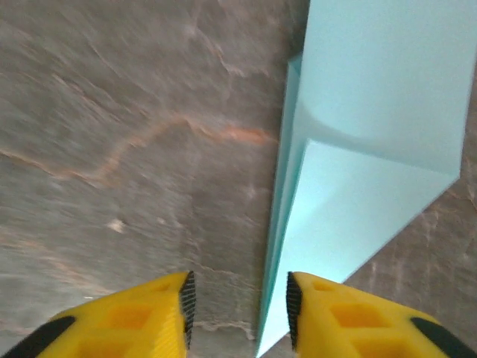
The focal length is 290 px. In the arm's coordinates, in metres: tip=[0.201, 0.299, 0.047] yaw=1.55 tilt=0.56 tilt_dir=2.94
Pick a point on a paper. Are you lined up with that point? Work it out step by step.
Paper: pixel (378, 86)
Spot straight below the gripper: (233, 265)
Offset right in the image ≈ 0.069 m
Offset up in the image ≈ 0.082 m
Image right, in the arm's axes = (cos(yaw), sin(yaw)) = (cos(1.55), sin(1.55)) = (0.021, 1.000)
Image up, in the arm's axes = (-sin(yaw), cos(yaw)) = (-1.000, 0.021)
Move = offset right * image right + offset up * image up = 0.069 * (0.021, 1.000) + 0.082 * (-1.000, 0.021) = (-0.081, 0.071) m
New position = tip + move = (0.201, 0.299) + (-0.081, 0.071) = (0.120, 0.370) m
Length of the move = sqrt((-0.081)^2 + 0.071^2) = 0.108 m
Lined up (within 0.02 m)? 0.108 >= 0.02, so no
